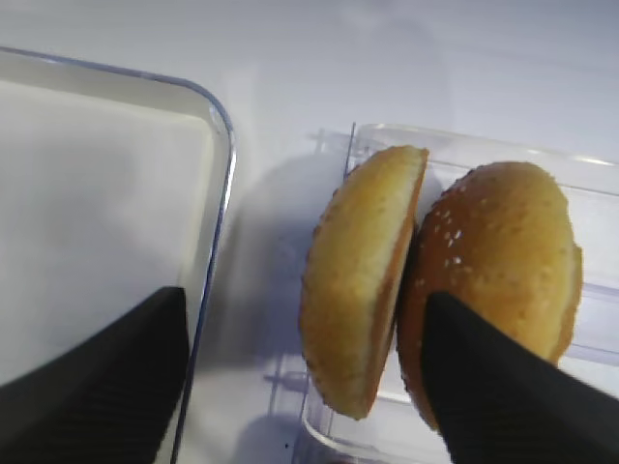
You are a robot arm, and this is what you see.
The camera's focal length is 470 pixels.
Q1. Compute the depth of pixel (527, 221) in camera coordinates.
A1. Maybe 0.133 m.

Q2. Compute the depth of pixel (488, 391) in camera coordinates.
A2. Maybe 0.085 m.

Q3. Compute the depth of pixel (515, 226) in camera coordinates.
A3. Maybe 0.133 m.

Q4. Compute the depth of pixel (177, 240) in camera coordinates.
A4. Maybe 0.234 m.

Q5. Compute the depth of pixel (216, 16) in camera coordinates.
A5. Maybe 0.234 m.

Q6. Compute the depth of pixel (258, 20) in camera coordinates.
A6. Maybe 0.233 m.

